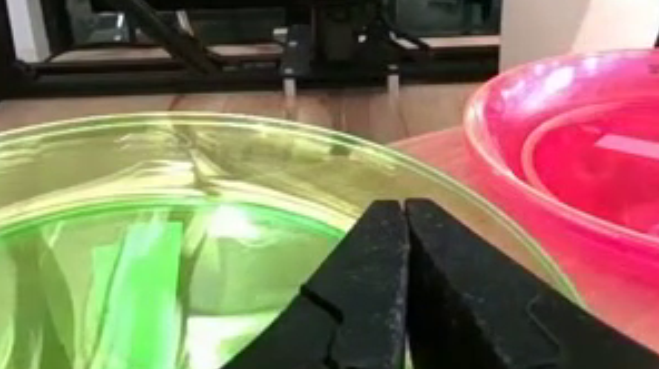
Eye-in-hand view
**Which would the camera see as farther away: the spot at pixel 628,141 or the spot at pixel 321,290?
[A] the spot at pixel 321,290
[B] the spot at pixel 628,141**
[B] the spot at pixel 628,141

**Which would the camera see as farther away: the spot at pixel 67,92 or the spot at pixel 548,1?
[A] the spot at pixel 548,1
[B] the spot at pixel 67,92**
[B] the spot at pixel 67,92

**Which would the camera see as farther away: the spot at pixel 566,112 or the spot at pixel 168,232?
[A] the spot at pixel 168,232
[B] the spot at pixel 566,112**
[B] the spot at pixel 566,112

